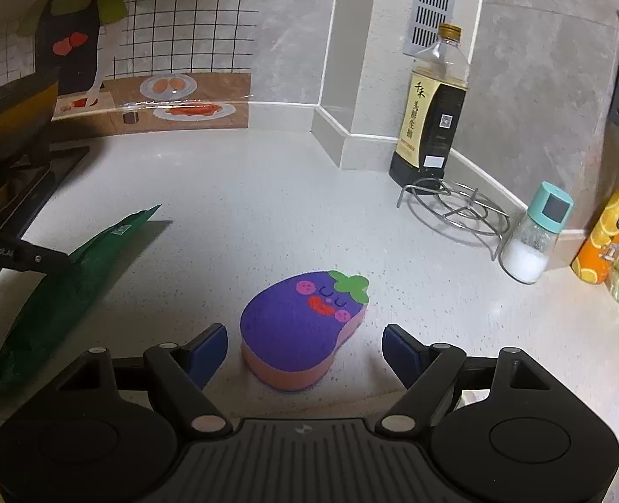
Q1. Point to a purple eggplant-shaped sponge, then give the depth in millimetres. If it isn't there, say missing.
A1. (304,323), 214 mm

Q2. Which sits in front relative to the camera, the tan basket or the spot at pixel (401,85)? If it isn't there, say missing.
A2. missing

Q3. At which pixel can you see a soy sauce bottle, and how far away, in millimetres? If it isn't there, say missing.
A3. (429,106), 403 mm

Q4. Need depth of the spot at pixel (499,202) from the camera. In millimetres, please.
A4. about 420 mm

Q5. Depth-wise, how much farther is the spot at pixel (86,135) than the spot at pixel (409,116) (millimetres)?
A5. about 88 mm

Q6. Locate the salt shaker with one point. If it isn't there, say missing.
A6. (533,237)

